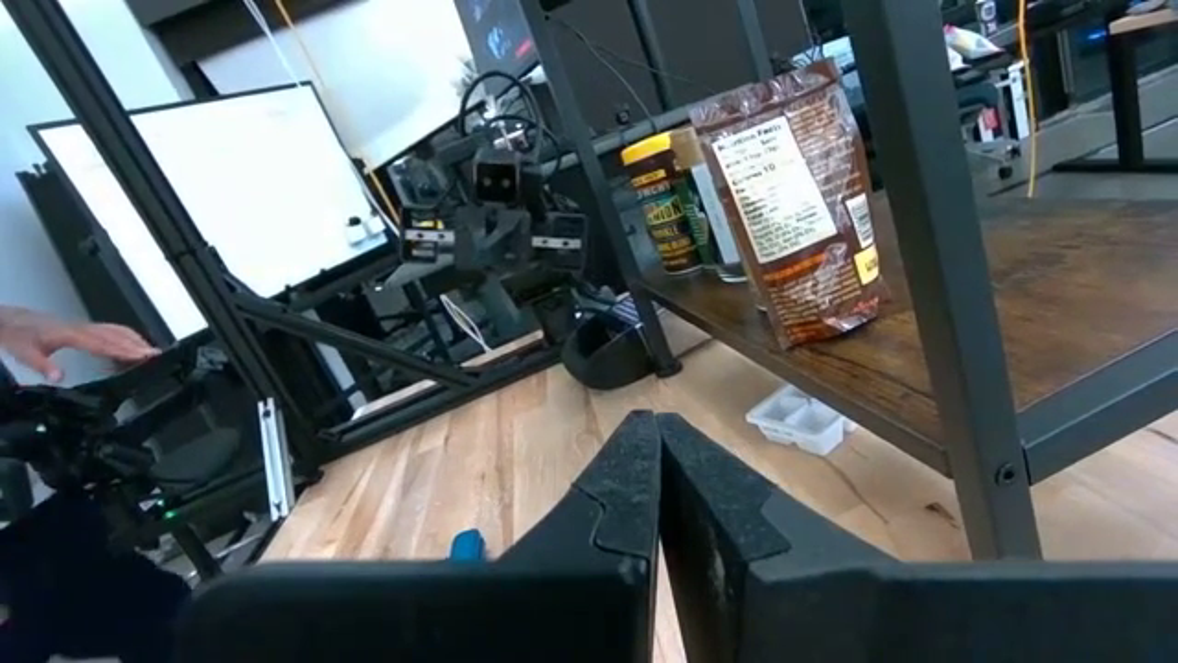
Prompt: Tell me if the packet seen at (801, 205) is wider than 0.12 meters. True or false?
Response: False

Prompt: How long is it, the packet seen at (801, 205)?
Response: 0.124 meters

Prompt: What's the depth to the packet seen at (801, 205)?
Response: 0.280 meters

